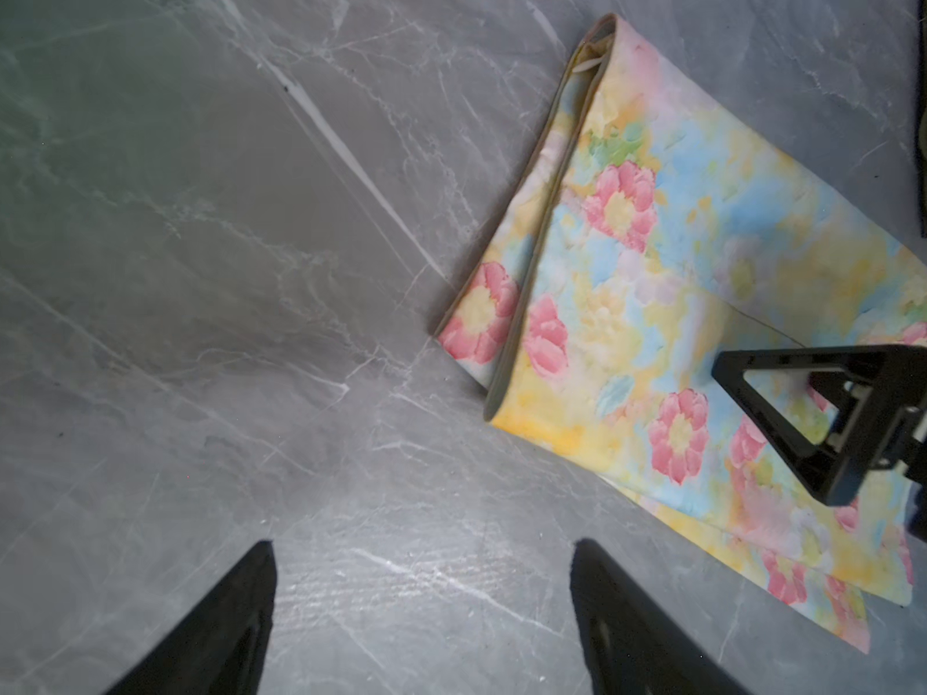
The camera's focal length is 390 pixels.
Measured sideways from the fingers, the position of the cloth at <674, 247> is 136 millimetres to the right.
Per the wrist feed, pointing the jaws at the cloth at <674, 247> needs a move up.
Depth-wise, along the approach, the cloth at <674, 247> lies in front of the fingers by 152 millimetres.
